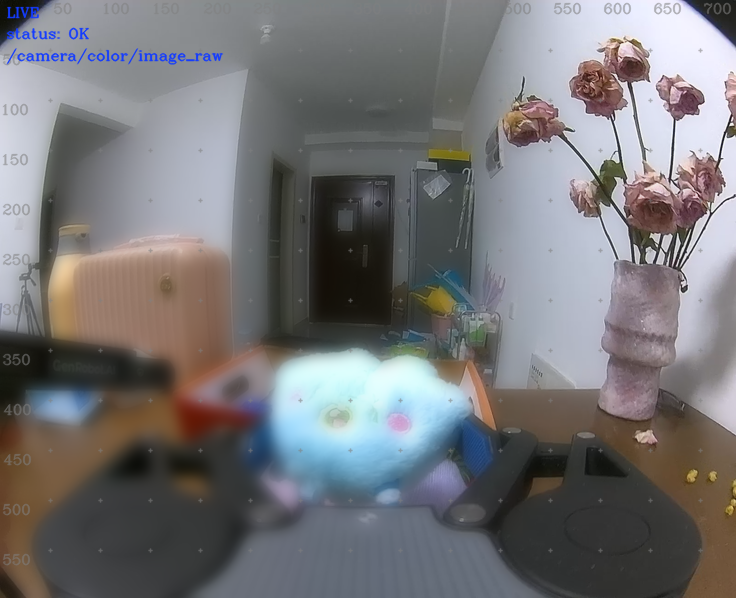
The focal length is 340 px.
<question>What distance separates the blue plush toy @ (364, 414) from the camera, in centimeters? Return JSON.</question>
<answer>{"estimate_cm": 11}</answer>
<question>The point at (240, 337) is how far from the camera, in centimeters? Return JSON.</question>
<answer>{"estimate_cm": 287}</answer>
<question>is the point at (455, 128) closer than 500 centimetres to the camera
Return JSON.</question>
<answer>{"estimate": true}</answer>
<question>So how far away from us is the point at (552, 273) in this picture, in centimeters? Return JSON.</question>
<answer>{"estimate_cm": 122}</answer>
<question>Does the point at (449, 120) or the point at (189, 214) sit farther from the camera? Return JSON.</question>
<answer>{"estimate": "point at (449, 120)"}</answer>
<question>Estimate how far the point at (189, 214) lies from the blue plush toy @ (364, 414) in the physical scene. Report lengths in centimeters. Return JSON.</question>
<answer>{"estimate_cm": 304}</answer>
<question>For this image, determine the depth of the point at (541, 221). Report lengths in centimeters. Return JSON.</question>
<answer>{"estimate_cm": 132}</answer>
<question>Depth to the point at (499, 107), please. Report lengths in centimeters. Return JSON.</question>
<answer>{"estimate_cm": 172}</answer>
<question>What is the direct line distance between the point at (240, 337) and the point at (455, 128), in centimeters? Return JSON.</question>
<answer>{"estimate_cm": 306}</answer>
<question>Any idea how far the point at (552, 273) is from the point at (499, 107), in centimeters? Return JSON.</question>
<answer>{"estimate_cm": 130}</answer>
